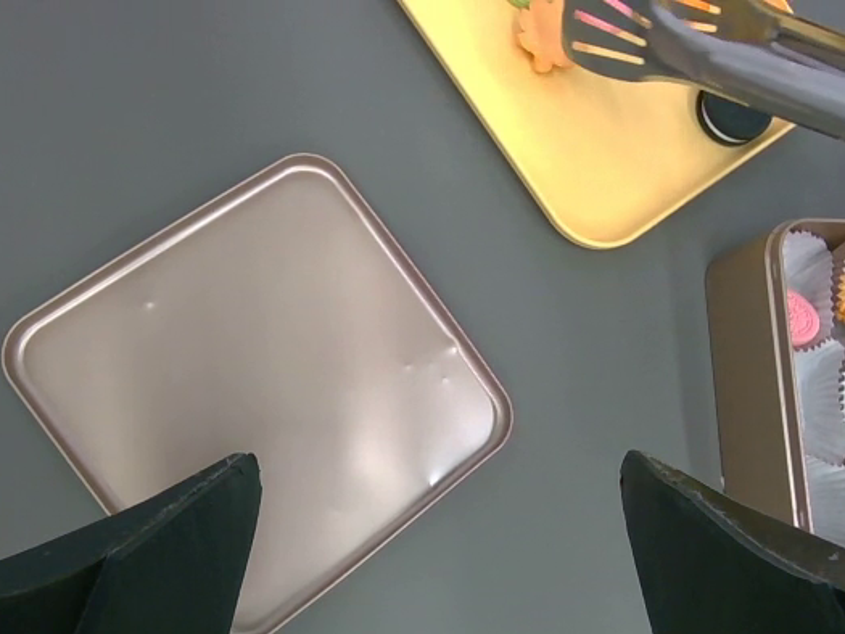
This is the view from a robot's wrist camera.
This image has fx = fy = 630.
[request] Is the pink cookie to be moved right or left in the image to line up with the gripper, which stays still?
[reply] left
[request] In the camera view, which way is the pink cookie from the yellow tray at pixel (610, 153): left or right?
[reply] right
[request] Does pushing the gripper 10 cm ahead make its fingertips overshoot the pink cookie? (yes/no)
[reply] no
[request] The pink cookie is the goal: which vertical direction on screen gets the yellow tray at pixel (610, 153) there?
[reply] down
